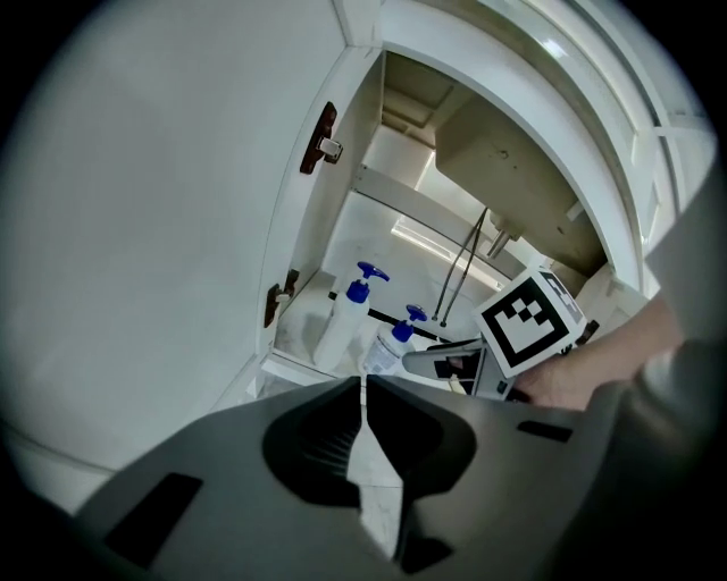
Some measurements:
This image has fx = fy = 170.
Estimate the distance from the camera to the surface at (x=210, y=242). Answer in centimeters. 7.3 cm
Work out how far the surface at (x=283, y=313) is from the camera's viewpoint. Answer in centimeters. 35.9 cm
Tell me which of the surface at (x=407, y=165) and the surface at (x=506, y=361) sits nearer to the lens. The surface at (x=506, y=361)
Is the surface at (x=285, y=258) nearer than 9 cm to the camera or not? No
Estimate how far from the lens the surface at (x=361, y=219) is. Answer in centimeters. 58.9 cm
